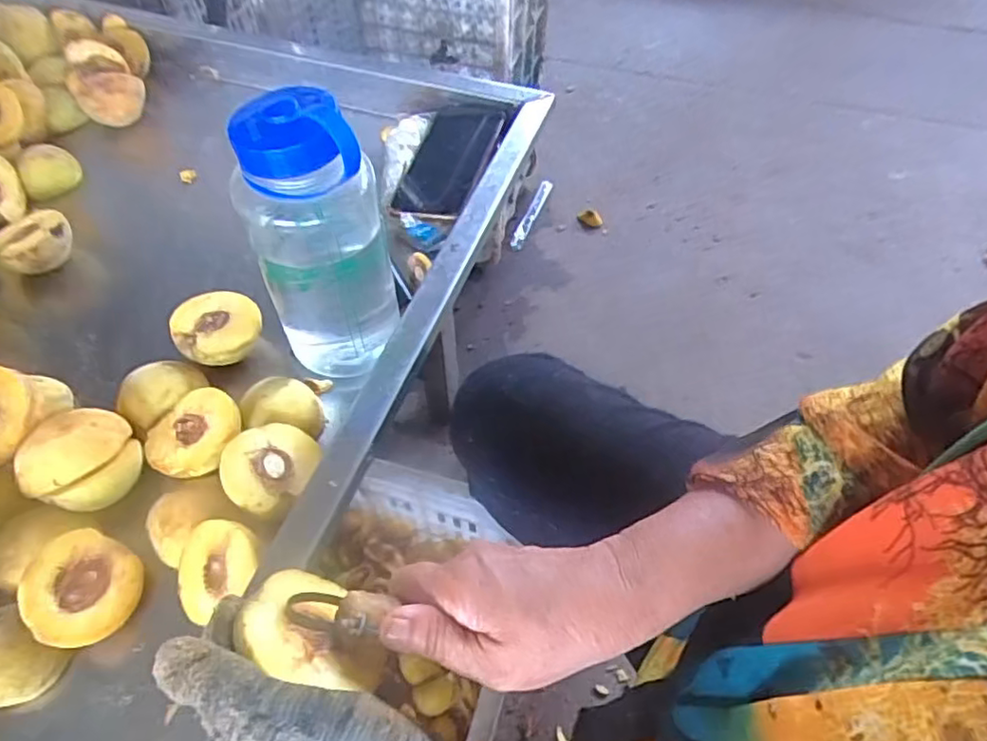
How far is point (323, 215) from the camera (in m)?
0.405
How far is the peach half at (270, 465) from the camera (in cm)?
44.1
